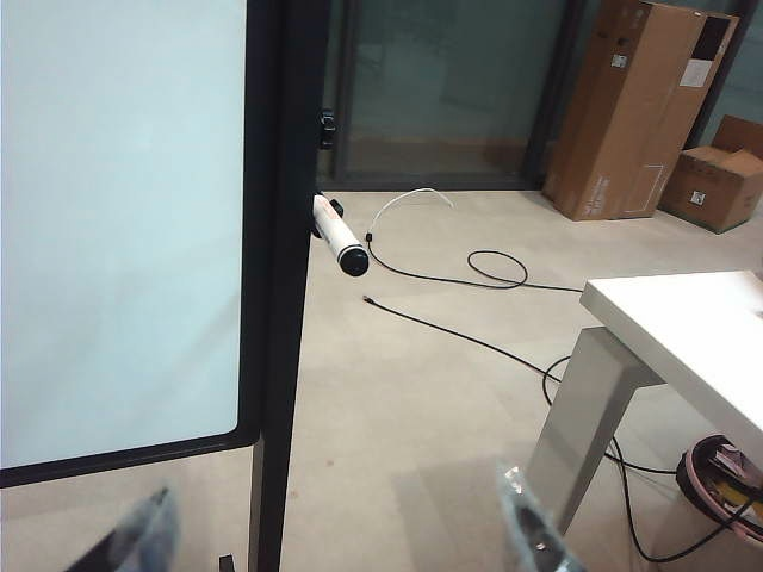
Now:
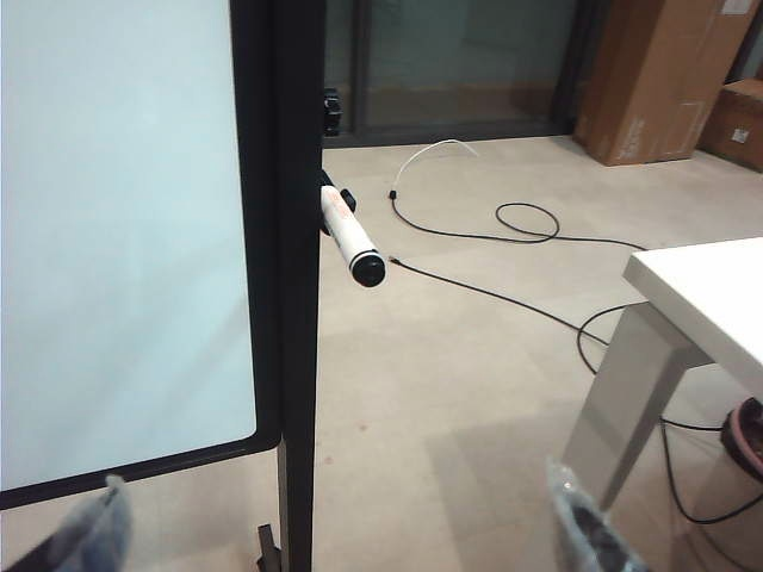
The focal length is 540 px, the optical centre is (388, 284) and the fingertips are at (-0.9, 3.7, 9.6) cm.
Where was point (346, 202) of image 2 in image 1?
[335, 209]
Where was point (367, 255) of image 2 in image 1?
[354, 248]
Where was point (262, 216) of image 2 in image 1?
[260, 217]
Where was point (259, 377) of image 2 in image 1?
[244, 372]
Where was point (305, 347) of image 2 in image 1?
[290, 347]
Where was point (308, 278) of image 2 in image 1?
[296, 279]
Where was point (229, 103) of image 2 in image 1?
[238, 103]
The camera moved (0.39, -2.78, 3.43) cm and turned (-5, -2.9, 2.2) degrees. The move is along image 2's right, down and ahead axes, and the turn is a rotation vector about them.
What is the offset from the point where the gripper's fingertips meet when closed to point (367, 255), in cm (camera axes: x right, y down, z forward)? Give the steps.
In image 1: (354, 248)
Lens distortion: small
Corrected for the turn = (354, 248) rotated by (5, 2.9, -2.2) degrees = (379, 201)
Parallax in y = 201 - 255 = -54 px
Pixels from centre = 201 - 284 = -83 px
Depth = (focal length * move down - pixels from centre * move ahead) / parallax = (540 * (-2.78) - (-83) * 3.43) / (-54) = (-1501.2 - (-284.69)) / (-54) = -1216.51 / (-54) = 22.5 cm
Right of the camera = (x - centre x) * depth / focal length = (367 - 388) * 22.5 / 540 = -0.9 cm
Down from the camera = (y - centre y) * depth / focal length = (255 - 284) * 22.5 / 540 = -1.2 cm
From the fingertips = (right, down, depth) - fingertips = (-0.9, -1.2, 22.5) - (-0.9, 3.7, 9.6) = (0.0, -4.9, 12.9) cm
Between the fingers? no
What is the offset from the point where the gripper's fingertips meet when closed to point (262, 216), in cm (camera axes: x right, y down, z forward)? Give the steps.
In image 1: (260, 217)
Lens distortion: small
Corrected for the turn = (260, 217) rotated by (5, 2.9, -2.2) degrees = (284, 174)
Parallax in y = 174 - 216 = -42 px
Pixels from centre = 174 - 284 = -110 px
Depth = (focal length * move down - pixels from centre * move ahead) / parallax = (540 * (-2.78) - (-110) * 3.43) / (-42) = (-1501.2 - (-377.3)) / (-42) = -1123.9 / (-42) = 26.8 cm
Right of the camera = (x - centre x) * depth / focal length = (262 - 388) * 26.8 / 540 = -6.3 cm
Down from the camera = (y - centre y) * depth / focal length = (216 - 284) * 26.8 / 540 = -3.4 cm
From the fingertips = (right, down, depth) - fingertips = (-6.3, -3.4, 26.8) - (-0.9, 3.7, 9.6) = (-5.4, -7.1, 17.2) cm
Between the fingers? no
